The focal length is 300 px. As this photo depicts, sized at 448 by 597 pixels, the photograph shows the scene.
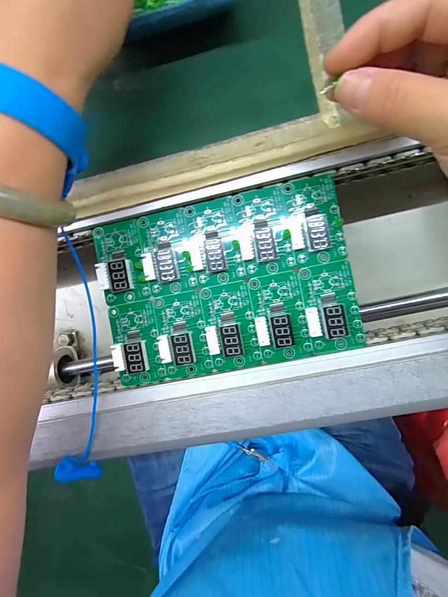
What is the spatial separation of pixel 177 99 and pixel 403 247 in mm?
260

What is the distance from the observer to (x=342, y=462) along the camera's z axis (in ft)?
1.09

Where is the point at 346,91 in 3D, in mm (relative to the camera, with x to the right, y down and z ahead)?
(56, -95, 137)

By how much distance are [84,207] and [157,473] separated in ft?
1.09

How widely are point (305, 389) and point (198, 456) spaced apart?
0.23m

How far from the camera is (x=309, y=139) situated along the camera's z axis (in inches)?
7.79

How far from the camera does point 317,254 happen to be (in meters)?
0.21

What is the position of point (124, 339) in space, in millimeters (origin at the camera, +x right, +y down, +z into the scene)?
(-76, 31, 227)

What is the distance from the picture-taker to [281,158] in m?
0.20

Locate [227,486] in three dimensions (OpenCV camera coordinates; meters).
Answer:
(0.004, 0.206, 0.326)

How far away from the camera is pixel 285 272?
8.45 inches

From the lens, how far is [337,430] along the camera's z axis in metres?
0.37

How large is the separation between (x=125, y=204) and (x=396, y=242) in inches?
10.70

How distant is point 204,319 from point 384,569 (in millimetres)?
190

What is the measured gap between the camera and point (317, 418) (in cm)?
20.2

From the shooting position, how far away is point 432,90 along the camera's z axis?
120 millimetres

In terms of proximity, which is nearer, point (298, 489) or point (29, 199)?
point (29, 199)

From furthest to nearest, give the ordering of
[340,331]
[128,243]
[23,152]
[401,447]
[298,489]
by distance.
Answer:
[401,447], [298,489], [128,243], [340,331], [23,152]

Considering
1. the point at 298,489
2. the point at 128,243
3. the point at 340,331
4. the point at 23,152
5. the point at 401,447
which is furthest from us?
the point at 401,447

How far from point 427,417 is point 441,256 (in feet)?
1.21

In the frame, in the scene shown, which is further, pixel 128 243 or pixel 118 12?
pixel 128 243

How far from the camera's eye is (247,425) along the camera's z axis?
206mm

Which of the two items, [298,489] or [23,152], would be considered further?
[298,489]
